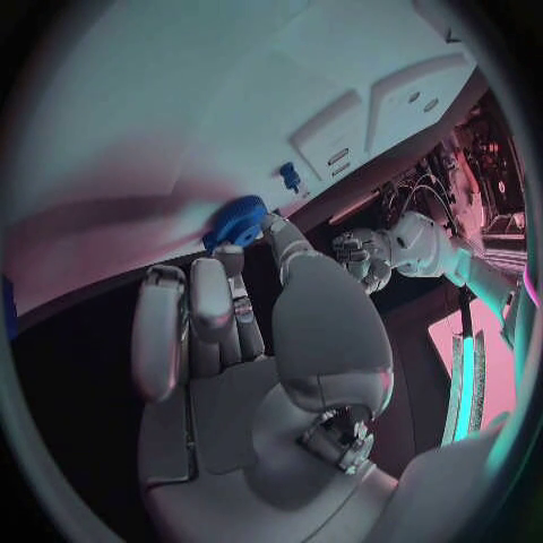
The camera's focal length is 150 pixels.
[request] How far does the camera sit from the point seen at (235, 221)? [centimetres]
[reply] The camera is separated from the point seen at (235, 221) by 13.4 centimeters.
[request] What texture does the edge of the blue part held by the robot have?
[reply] Its edge is ridged with small teeth.
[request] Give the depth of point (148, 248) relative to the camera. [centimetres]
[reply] From the viewpoint of this photo, point (148, 248) is 11.1 centimeters away.
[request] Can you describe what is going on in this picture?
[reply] A robot hand is pinching a blue toothed part beside a large white surface that has a small blue piece and some raised plates on it. A second robot hand is visible to the right, with cables and equipment in the background.
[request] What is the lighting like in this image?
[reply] Dim, with pink and teal tints.
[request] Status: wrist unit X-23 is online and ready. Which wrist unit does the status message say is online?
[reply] The status message says wrist unit X-23 is online.
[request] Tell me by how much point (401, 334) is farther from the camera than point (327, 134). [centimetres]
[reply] With point (327, 134) set to zero depth, point (401, 334) sits at 154.7 centimeters.
